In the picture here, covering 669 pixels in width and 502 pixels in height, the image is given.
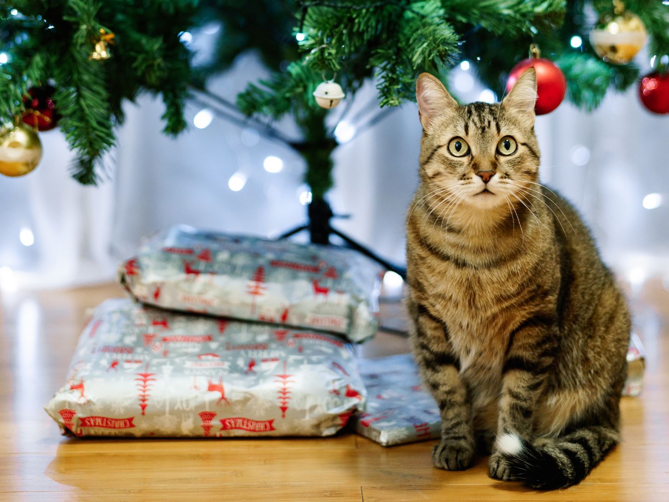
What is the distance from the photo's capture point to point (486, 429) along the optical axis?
3.96 ft

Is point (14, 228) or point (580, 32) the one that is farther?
point (14, 228)

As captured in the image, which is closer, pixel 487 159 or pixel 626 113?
pixel 487 159

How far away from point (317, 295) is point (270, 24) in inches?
31.4

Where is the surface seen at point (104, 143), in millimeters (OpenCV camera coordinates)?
(-370, -173, 1195)

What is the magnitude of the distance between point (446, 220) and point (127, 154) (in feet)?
4.82

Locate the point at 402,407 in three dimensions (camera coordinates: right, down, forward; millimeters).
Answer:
(120, 275, 1315)

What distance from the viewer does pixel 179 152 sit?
2413mm

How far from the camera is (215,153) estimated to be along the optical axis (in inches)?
96.2

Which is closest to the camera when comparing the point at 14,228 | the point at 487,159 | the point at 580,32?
the point at 487,159

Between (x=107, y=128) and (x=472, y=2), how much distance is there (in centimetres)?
62

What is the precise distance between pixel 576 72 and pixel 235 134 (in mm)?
1258

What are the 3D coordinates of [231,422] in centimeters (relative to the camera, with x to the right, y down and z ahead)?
(-17, 28, 122)

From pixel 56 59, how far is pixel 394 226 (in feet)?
4.69

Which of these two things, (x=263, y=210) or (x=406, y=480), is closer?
(x=406, y=480)

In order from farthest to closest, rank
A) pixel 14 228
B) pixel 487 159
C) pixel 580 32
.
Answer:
pixel 14 228
pixel 580 32
pixel 487 159

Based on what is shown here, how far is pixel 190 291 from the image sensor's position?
1410 millimetres

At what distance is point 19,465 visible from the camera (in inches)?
43.5

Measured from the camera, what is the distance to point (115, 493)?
1.03 meters

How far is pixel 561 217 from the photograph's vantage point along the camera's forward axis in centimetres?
125

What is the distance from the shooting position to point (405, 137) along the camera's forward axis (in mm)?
2403

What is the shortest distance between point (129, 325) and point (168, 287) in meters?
0.10

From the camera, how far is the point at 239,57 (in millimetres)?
2015
